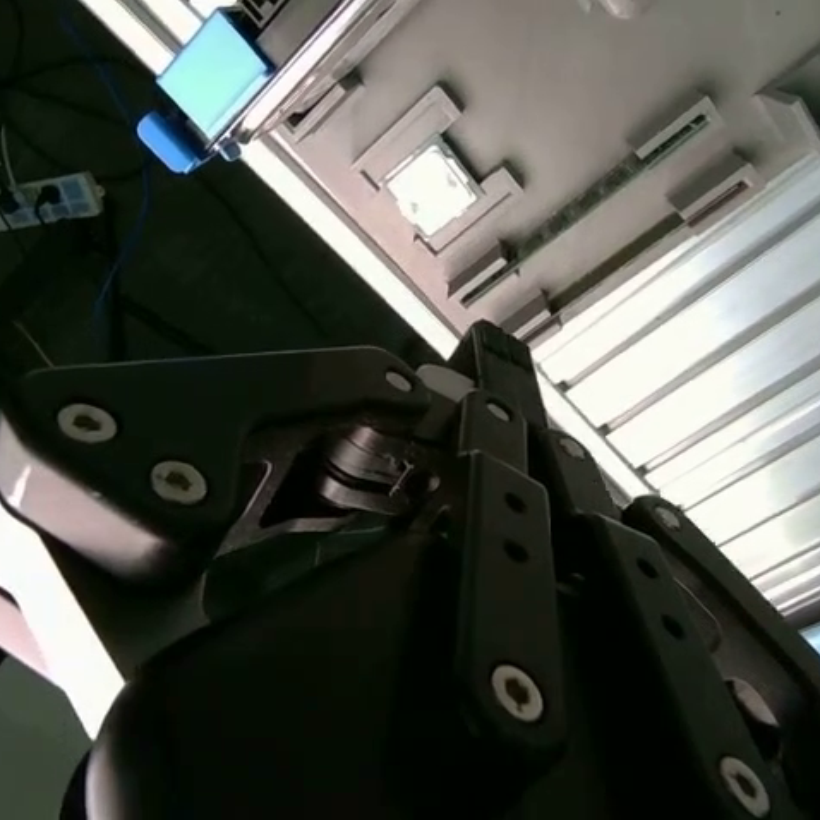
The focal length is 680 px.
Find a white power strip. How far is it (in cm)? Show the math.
Position in the image: (79, 194)
Edges: (35, 182), (42, 224)
Span in pixels = √((42 − 35)² + (224 − 182)²) = 43 px
Physical span ≈ 7.3 cm
Distance = focal length × physical span ÷ span in pixels = 680 × 7.3 ÷ 43 = 115.4 cm
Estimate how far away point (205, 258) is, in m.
1.25
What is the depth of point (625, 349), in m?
0.38
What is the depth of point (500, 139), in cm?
32.2
